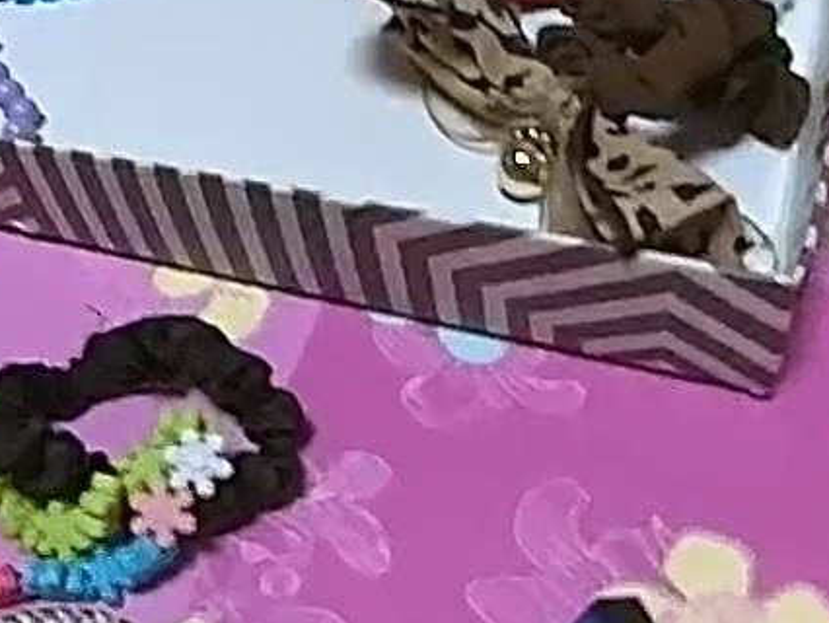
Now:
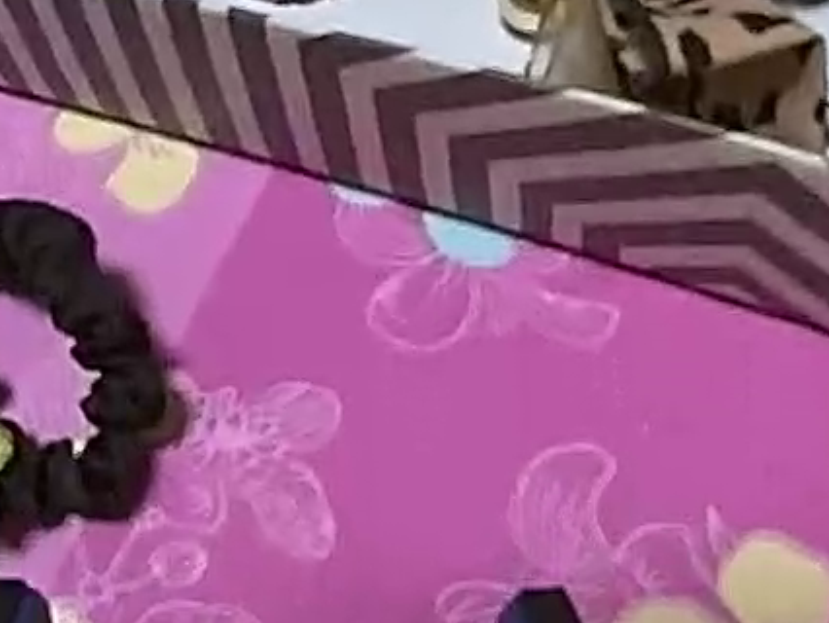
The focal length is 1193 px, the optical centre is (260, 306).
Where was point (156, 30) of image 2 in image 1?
[239, 207]
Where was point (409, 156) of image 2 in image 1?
[425, 288]
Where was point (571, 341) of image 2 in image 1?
[550, 410]
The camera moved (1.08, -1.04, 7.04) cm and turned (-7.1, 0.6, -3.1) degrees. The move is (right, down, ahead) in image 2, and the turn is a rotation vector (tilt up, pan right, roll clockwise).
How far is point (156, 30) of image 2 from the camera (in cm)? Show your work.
Same point in image 1: (239, 207)
Lens distortion: small
With the camera's turn undone = (239, 207) rotated by (7.1, -0.6, 3.1) degrees = (236, 54)
Parallax in x = 236 − 156 = 80 px
Pixels from centre = 236 − 260 = -24 px
Depth = (focal length × move right − pixels from centre × move ahead) ÷ parallax = (1193 × 1.08 − (-24) × 7.04) ÷ 80 = (1288.44 − (-168.96)) ÷ 80 = 1457.4 ÷ 80 = 18.2 cm
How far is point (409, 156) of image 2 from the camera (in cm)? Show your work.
Same point in image 1: (425, 288)
Lens distortion: small
With the camera's turn undone = (425, 288) rotated by (7.1, -0.6, 3.1) degrees = (418, 148)
Parallax in x = 418 − 409 = 9 px, too small to triangulate
Depth by eye ≈ 18.0 cm
